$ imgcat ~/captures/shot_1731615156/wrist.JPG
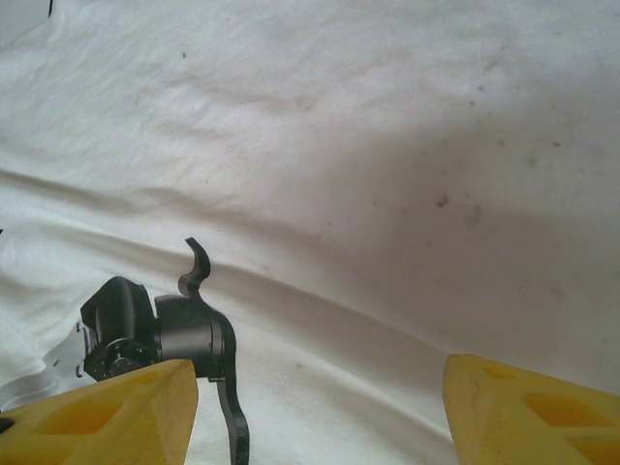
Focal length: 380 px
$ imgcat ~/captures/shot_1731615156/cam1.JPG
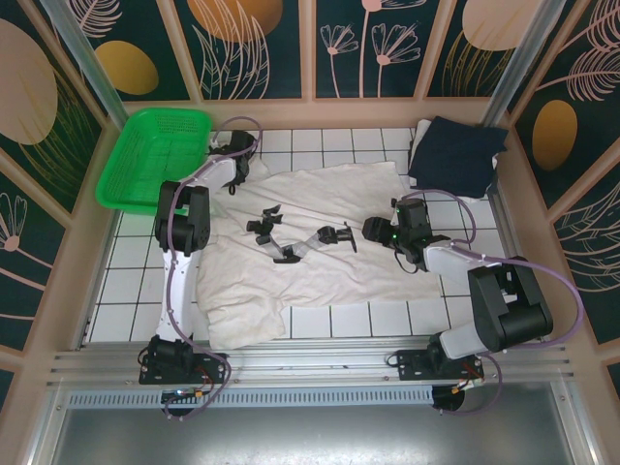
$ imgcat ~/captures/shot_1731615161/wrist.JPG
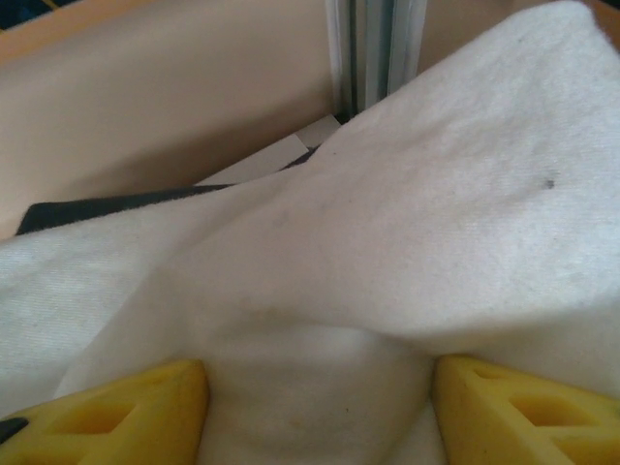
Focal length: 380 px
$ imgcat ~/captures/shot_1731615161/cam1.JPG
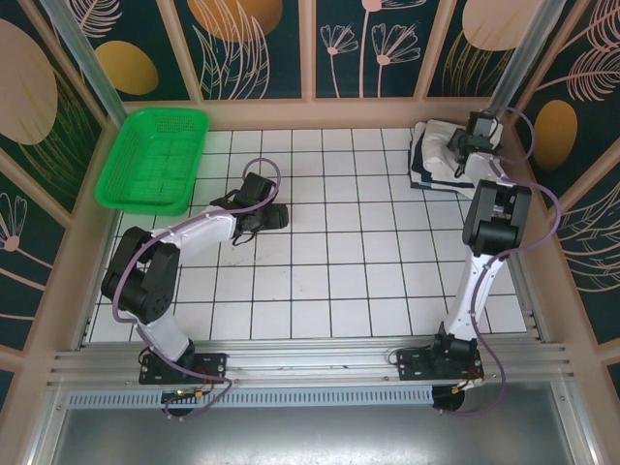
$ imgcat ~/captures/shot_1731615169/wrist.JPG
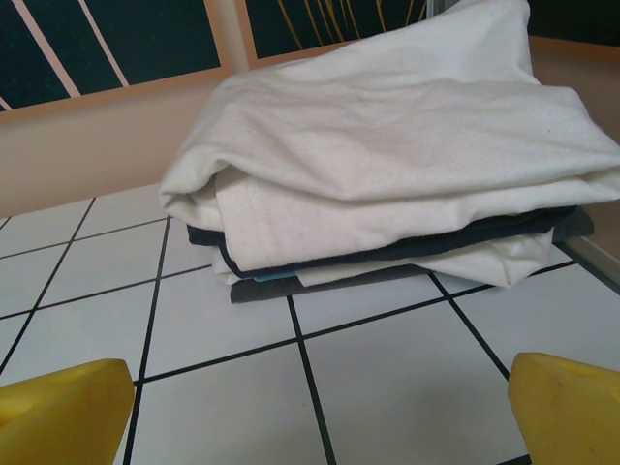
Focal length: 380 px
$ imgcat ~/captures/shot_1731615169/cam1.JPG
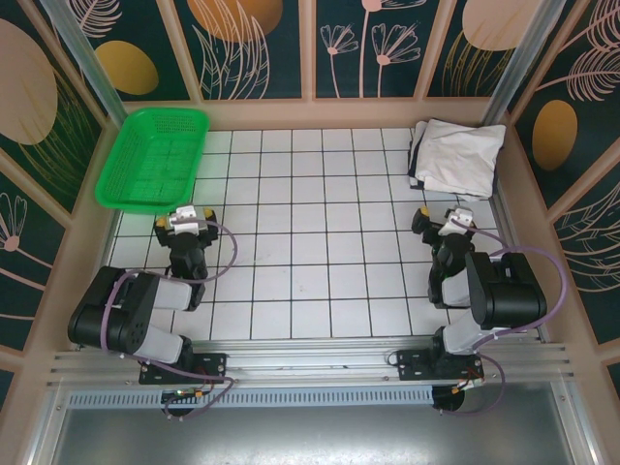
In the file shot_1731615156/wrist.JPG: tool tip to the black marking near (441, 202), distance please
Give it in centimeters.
7.4 centimeters.
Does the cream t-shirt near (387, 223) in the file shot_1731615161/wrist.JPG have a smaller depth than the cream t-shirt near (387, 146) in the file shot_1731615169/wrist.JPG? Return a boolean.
True
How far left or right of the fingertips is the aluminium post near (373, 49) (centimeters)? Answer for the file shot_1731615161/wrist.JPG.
3.5 centimeters to the right.
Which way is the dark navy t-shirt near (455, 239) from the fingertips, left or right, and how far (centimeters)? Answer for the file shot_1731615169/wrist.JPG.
7.0 centimeters to the right.
